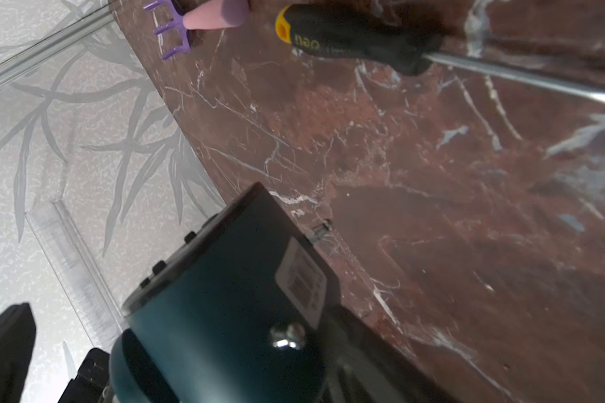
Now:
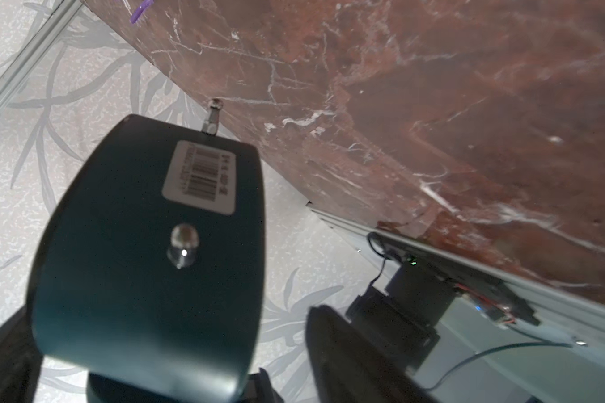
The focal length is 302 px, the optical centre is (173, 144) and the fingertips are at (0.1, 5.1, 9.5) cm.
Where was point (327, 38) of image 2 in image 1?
[334, 142]
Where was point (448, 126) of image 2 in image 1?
[410, 248]
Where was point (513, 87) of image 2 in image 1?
[467, 236]
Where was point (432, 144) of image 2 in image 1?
[393, 258]
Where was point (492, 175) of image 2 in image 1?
[435, 301]
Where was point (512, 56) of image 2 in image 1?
[472, 213]
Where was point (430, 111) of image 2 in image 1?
[399, 231]
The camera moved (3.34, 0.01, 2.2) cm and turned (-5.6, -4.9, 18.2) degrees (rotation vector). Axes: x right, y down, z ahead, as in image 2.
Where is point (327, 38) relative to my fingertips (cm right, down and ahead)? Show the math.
Match in image 1: (334, 142)
Lens distortion: small
Without the rotation = (334, 142) rotated by (5.6, 4.9, -18.2) degrees = (357, 54)
Shift in x = 357 − 327 = 30 px
Pixels from centre = 357 − 173 = 184 px
Depth = (focal length × move right − pixels from centre × move ahead) / shift = (302 × 3.34 − 184 × 2.2) / 30 = (1008.68 − 404.8) / 30 = 603.88 / 30 = 20.1 cm
Right of the camera ≈ 10.3 cm
Down from the camera ≈ -6.7 cm
From the fingertips = (right, down, depth) − fingertips = (10.3, -6.7, 20.1) − (0.1, 5.1, 9.5) = (10.2, -11.8, 10.6) cm
Between the fingers? no
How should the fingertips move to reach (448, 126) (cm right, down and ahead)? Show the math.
Match in image 1: (410, 248)
Lens distortion: small, but non-square pixels can throw off triangulation
Estimated depth ≈ 19.4 cm
Right of the camera = (x − centre x) × depth / focal length = (448 − 173) × 19.4 / 302 = 17.7 cm
Down from the camera = (y − centre y) × depth / focal length = (126 − 144) × 19.4 / 302 = -1.2 cm
From the fingertips = (right, down, depth) − fingertips = (17.7, -1.2, 19.4) − (0.1, 5.1, 9.5) = (17.6, -6.3, 9.9) cm
Between the fingers? no
